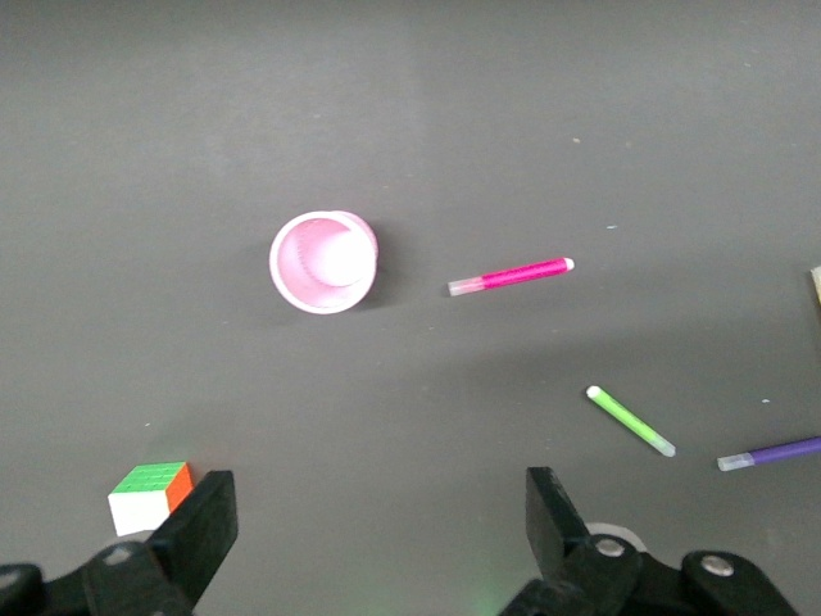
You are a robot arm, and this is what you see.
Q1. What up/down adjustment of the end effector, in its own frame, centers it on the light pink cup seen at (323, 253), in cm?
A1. 9.4 cm up

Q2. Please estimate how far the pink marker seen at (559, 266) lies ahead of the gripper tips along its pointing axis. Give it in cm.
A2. 37.7 cm

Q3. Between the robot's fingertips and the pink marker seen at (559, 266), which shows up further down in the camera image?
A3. the robot's fingertips

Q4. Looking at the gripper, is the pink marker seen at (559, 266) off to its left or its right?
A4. right

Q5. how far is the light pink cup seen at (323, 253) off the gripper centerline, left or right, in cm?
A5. 8.6 cm left

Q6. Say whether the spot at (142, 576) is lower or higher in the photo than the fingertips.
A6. lower

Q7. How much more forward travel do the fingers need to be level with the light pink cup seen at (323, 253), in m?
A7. 0.371 m

